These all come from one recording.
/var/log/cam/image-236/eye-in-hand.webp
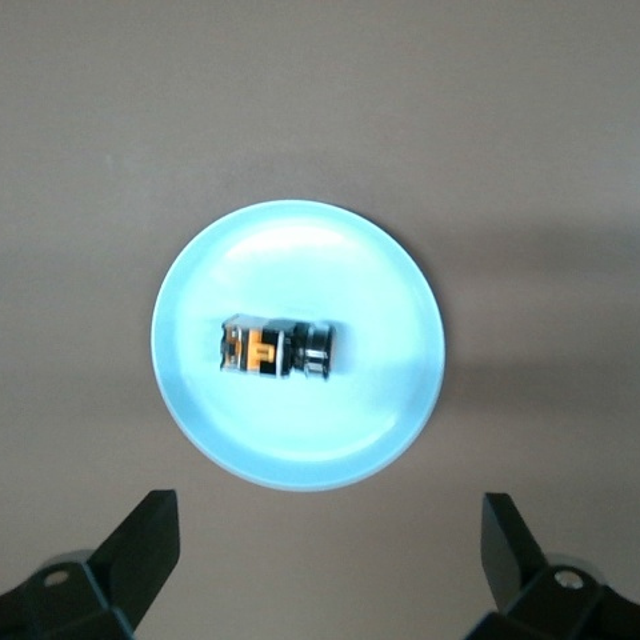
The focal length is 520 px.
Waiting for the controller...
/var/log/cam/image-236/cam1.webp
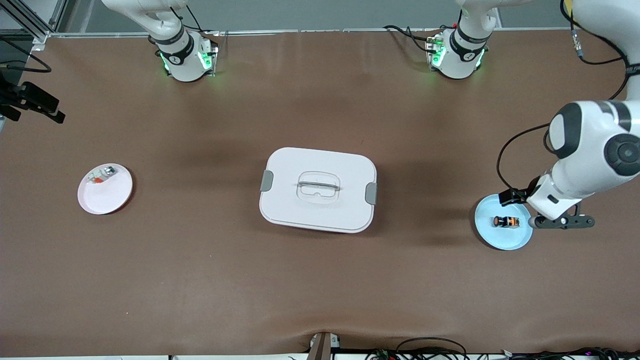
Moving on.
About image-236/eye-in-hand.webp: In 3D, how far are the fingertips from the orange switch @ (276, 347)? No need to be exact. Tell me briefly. Measured from the fingertips, the orange switch @ (276, 347) is 6 inches away.
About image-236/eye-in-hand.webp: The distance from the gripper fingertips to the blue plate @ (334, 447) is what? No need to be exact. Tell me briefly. Straight-line range from the fingertips to the blue plate @ (334, 447): 7 inches.
